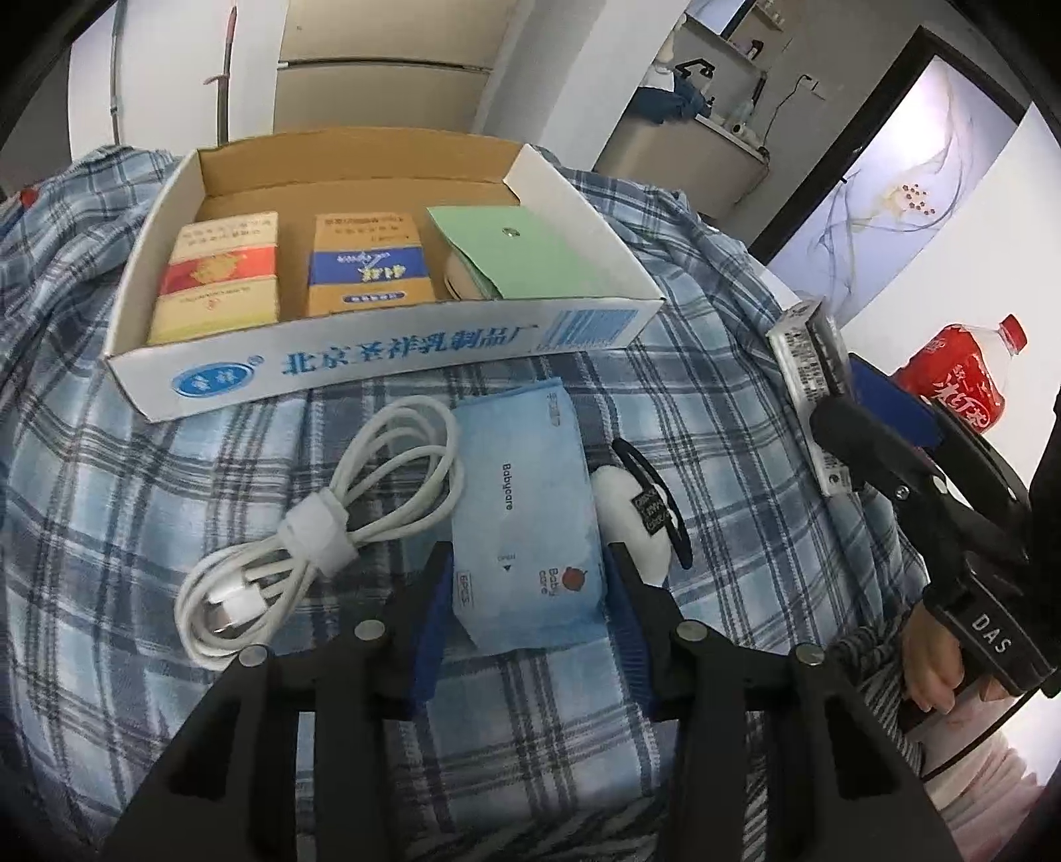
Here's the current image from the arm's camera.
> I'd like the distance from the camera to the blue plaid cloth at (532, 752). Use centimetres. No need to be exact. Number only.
11
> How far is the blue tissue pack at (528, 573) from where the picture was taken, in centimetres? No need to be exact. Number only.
11
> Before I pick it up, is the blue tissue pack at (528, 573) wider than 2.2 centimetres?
yep
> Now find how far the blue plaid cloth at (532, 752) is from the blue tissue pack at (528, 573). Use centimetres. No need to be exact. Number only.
7
